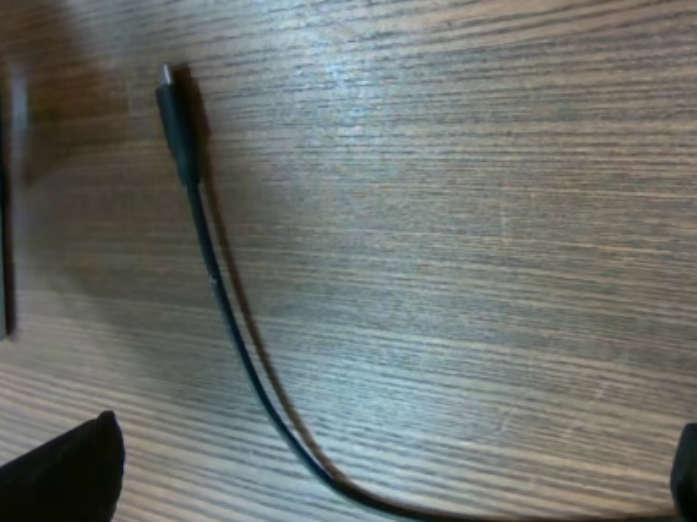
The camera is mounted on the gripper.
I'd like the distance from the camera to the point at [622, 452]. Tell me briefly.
The point at [622, 452] lies at roughly 15.7 centimetres from the camera.
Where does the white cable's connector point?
The cable is black, not white, and its connector points toward the top of the photo.
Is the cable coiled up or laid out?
Laid out in a loose curve
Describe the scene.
A black cable with a small metal-tipped connector curves across a brown wood-grain surface. Dark gripper tips show at the lower left and lower right corners, and part of a dark object with a grey edge is visible at the left edge.
